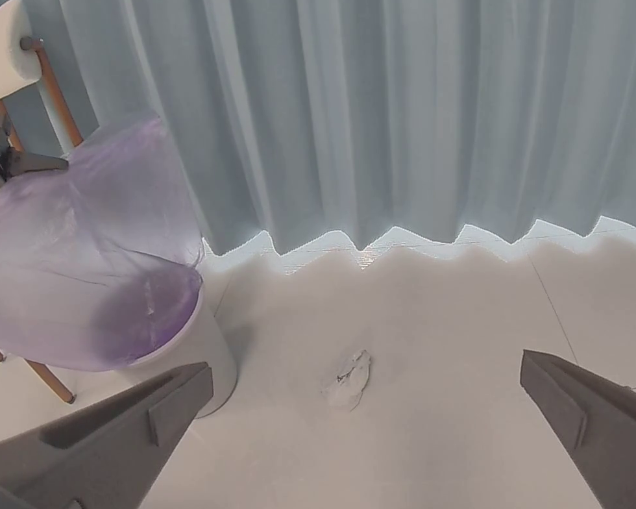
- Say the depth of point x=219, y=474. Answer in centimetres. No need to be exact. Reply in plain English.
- The camera sees point x=219, y=474 at a depth of 50 cm.
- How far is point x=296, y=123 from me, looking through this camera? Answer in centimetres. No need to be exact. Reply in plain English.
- The distance between the lens and point x=296, y=123 is 72 cm.
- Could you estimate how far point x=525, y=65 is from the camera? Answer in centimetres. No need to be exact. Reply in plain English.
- Seen from the camera, point x=525, y=65 lies at a depth of 51 cm.
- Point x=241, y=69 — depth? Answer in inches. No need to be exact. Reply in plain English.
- Point x=241, y=69 is at a depth of 25 in.
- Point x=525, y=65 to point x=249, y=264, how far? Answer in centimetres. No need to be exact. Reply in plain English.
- Point x=249, y=264 lies at a distance from point x=525, y=65 of about 78 cm.
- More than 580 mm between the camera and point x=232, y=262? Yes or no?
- Yes
